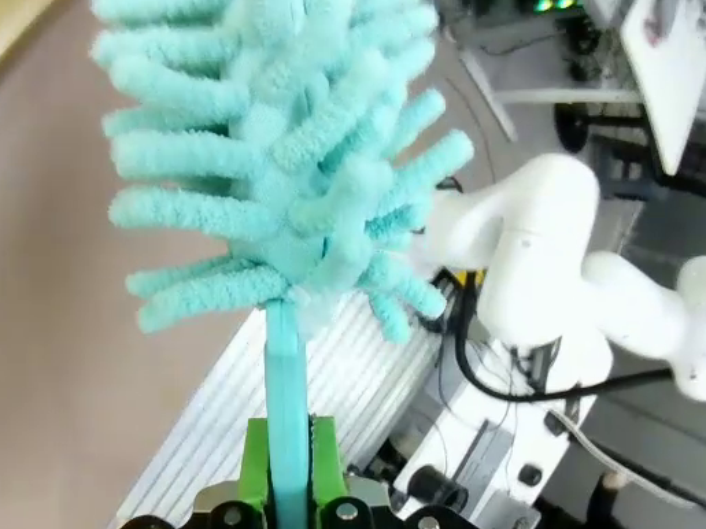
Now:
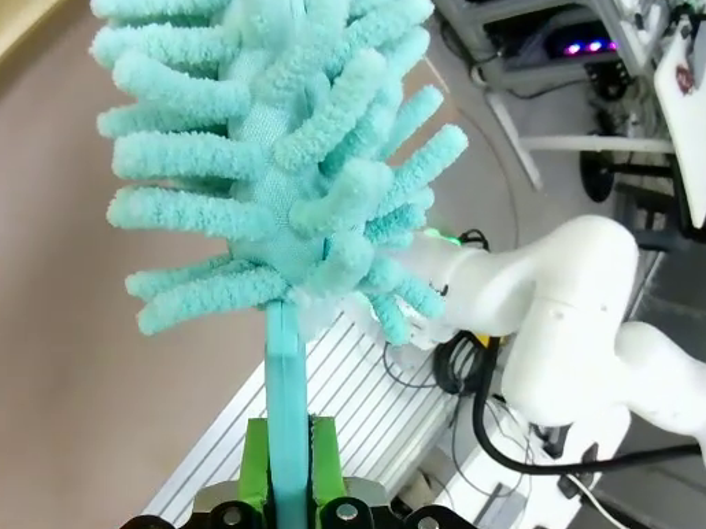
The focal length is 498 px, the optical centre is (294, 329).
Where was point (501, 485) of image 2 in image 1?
[488, 421]
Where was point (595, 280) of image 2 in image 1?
[558, 211]
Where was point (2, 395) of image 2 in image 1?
[19, 345]
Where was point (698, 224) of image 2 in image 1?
[671, 171]
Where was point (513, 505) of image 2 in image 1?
[501, 441]
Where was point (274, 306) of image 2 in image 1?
moved
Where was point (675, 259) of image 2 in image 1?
[653, 208]
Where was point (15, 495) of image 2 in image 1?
[34, 442]
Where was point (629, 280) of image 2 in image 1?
[592, 210]
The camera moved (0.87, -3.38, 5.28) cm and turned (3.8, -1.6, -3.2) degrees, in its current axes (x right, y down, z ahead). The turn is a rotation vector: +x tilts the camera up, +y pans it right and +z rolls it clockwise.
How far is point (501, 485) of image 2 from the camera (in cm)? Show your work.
Match in image 1: (488, 421)
Lens distortion: too large to triangulate
Depth ≈ 93.1 cm
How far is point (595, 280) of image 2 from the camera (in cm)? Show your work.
Match in image 1: (558, 211)
Lens distortion: too large to triangulate
Depth ≈ 47.4 cm
